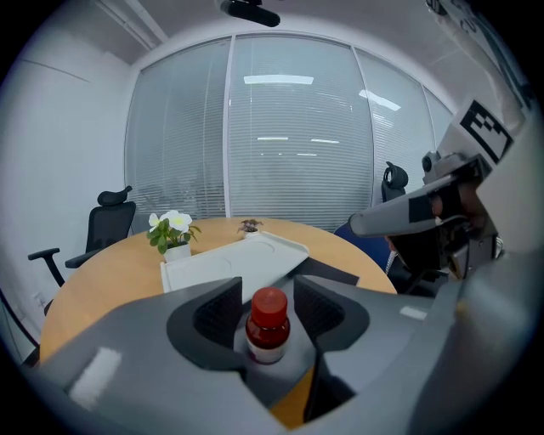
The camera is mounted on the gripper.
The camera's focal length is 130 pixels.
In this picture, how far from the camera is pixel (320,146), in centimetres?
~80.0 centimetres.
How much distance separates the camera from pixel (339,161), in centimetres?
~82.1 centimetres.
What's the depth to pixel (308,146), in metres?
~0.800 metres.
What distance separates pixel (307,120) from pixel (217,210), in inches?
~35.8 inches.
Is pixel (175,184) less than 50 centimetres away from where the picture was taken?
No.
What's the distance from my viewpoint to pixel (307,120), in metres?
~0.756 metres.
